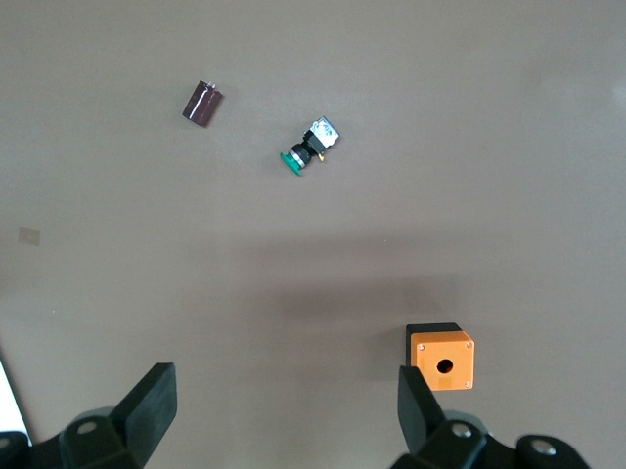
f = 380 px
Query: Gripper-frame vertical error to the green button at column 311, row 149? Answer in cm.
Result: 13.4 cm up
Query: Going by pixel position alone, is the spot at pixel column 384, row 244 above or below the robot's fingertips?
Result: above
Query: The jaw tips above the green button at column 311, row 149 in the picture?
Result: no
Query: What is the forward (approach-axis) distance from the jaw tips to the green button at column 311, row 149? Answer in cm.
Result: 35.2 cm
